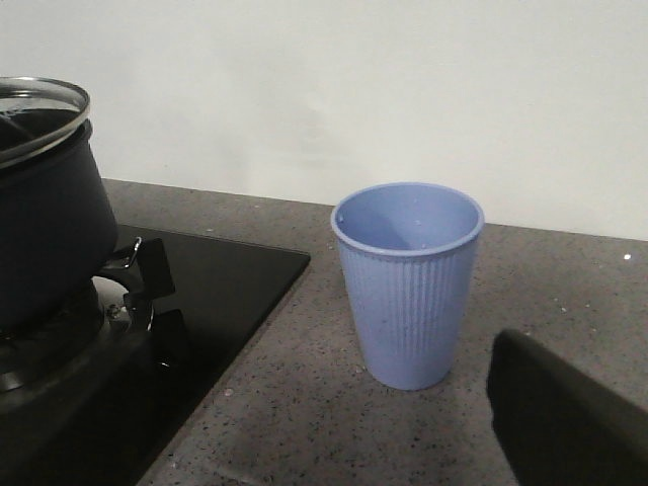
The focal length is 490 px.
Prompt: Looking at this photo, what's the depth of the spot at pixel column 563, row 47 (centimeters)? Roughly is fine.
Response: The depth is 38 centimeters.

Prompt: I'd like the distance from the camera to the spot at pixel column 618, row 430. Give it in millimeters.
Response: Maybe 73 millimeters.

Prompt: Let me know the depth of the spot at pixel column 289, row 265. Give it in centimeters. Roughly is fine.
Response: Depth: 42 centimeters.

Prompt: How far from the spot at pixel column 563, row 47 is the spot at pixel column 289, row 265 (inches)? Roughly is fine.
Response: 11 inches

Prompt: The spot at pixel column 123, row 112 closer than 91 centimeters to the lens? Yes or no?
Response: Yes

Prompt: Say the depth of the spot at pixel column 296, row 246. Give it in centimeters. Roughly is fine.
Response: I'd say 46 centimeters.

